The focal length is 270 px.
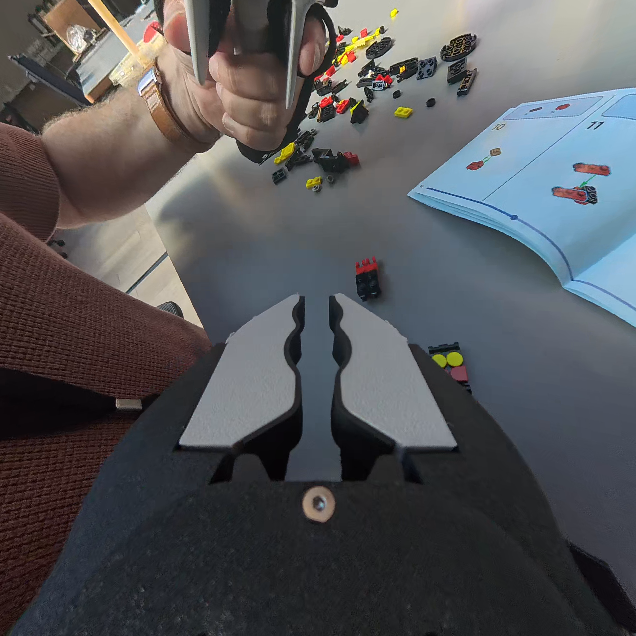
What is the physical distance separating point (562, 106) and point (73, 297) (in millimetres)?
352

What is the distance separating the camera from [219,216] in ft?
1.10

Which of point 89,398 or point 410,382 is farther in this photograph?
point 89,398

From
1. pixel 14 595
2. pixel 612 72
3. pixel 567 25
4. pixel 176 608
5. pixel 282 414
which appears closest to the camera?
pixel 176 608

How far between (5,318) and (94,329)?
0.143ft

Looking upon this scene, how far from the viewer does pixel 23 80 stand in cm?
432.5

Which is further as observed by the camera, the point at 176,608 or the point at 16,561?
the point at 16,561

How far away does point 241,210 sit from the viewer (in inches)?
12.60

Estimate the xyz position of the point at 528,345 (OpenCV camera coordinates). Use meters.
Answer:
(0.111, 0.015, 0.141)

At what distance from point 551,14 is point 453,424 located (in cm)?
37.4

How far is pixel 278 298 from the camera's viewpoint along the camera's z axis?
0.768 feet

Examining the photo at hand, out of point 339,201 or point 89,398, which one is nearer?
point 89,398

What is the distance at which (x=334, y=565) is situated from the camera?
0.138 ft

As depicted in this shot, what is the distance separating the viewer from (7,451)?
4.83 inches

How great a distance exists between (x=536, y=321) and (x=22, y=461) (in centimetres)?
26.4

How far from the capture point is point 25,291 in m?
0.16

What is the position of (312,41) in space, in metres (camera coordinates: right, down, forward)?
(-0.003, -0.146, 0.141)

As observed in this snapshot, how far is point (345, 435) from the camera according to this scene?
73mm

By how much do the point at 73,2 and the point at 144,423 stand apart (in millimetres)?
7073

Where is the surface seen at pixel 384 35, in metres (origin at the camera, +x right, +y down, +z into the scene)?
(0.086, -0.362, 0.344)

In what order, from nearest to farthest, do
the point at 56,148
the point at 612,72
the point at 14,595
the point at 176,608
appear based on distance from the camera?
1. the point at 176,608
2. the point at 14,595
3. the point at 612,72
4. the point at 56,148

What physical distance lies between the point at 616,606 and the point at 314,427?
0.14 m

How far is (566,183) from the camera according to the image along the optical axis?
144mm
